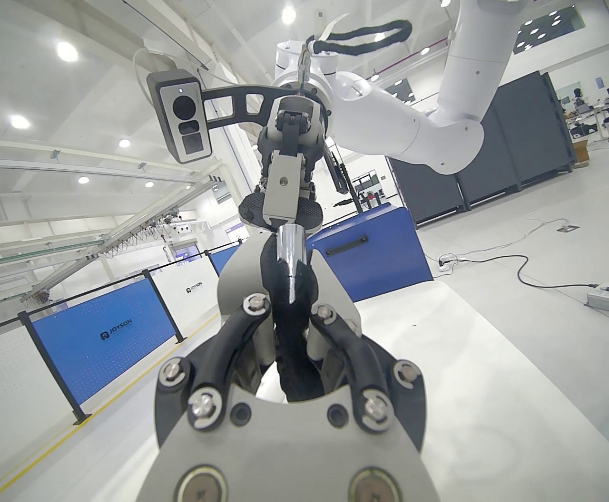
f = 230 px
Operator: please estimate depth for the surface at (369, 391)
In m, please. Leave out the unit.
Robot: 0.063
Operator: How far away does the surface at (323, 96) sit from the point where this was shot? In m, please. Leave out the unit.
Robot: 0.221
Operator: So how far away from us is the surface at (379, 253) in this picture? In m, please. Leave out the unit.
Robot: 0.691
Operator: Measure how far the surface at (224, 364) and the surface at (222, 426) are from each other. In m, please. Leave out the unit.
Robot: 0.018
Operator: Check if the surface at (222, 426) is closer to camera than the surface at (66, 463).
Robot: yes
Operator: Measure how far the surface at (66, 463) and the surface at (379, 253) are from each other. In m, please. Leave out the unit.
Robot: 2.529
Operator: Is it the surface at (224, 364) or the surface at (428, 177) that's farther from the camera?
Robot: surface at (428, 177)
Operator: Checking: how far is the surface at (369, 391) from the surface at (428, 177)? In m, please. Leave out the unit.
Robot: 4.244
